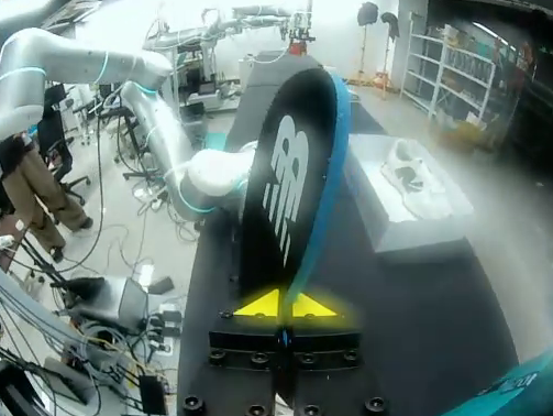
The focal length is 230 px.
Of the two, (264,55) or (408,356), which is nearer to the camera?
(408,356)

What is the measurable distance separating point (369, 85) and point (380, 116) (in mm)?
1591

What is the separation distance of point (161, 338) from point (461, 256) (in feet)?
3.95

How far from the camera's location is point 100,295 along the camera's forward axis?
813 mm

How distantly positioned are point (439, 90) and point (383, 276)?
4.21 metres

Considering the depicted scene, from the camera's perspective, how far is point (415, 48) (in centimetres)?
334.8

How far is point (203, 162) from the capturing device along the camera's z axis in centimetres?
42.1

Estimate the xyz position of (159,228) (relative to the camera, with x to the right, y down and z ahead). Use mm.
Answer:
(-859, 150, 1555)

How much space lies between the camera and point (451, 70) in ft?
8.03

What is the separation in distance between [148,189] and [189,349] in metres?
1.88

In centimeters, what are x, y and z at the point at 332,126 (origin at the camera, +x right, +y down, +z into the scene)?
(2.0, -3.0, 7.9)

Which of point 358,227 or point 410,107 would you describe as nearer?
point 358,227

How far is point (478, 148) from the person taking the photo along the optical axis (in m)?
2.16

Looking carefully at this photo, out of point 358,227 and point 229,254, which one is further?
point 358,227

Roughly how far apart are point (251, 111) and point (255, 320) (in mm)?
1141

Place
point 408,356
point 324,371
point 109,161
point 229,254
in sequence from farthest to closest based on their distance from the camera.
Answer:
point 109,161 > point 229,254 > point 408,356 > point 324,371

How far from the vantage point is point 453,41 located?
6.711 feet

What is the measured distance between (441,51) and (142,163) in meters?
5.04

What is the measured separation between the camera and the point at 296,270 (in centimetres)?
9.4

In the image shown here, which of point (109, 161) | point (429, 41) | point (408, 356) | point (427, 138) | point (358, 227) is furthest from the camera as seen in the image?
point (429, 41)

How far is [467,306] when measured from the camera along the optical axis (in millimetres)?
346

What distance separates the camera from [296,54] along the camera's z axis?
3149 mm

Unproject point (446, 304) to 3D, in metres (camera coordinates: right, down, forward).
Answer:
(0.357, 0.207, 0.362)
